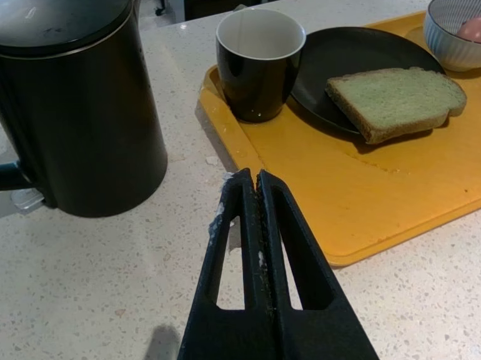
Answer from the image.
closest to cam between the speckled countertop and the yellow tray? the speckled countertop
depth check: the mug vs the black plate, which is farther the black plate
Which object has the greater depth, the black kettle or the bread? the bread
Would a ruler show the mug as wider than 36 millimeters? yes
